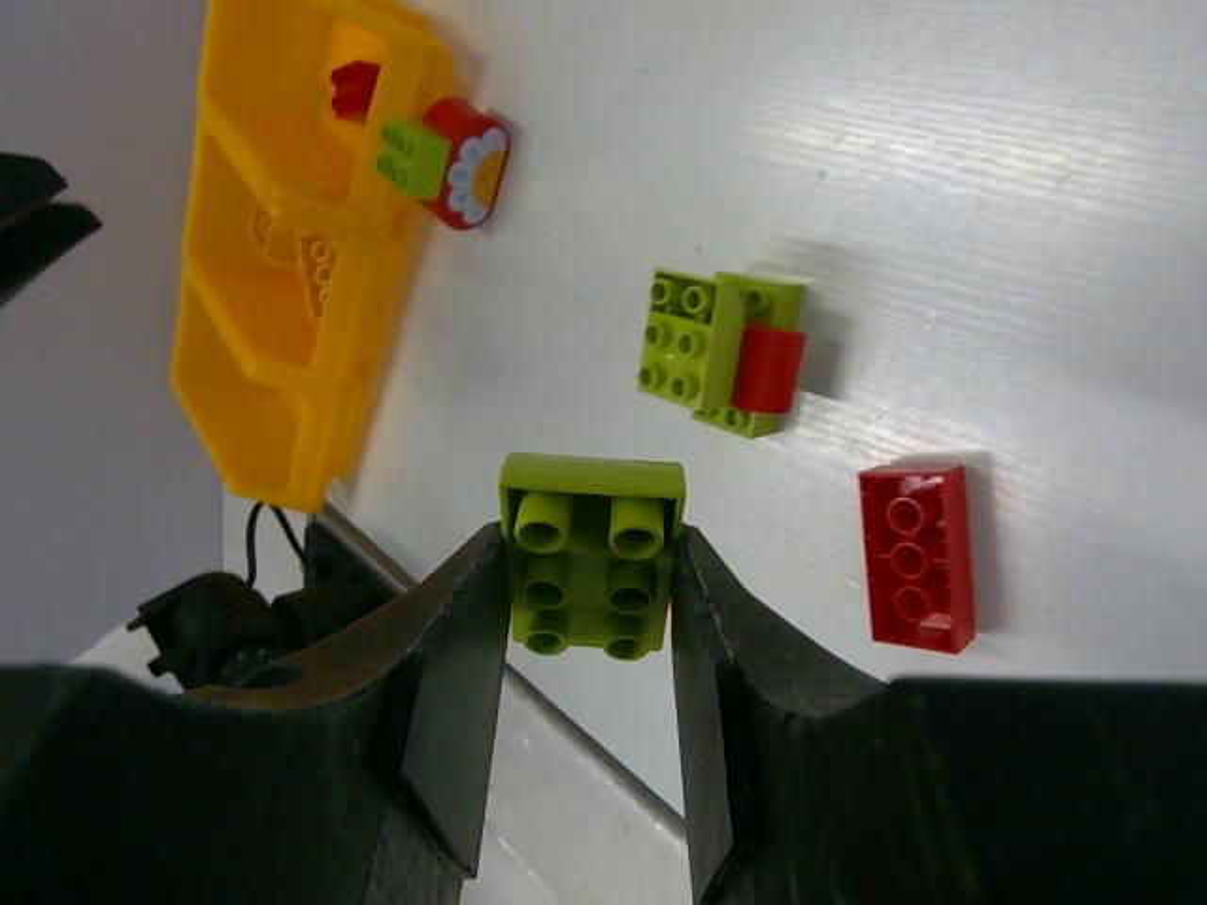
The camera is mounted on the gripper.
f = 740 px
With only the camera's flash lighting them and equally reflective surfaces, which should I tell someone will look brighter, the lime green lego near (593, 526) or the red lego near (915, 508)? the lime green lego
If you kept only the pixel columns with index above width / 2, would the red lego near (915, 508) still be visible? yes
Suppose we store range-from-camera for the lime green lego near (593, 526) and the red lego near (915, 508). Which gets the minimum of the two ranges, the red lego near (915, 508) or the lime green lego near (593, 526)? the lime green lego
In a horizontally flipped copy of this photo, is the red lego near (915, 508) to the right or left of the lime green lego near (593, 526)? left
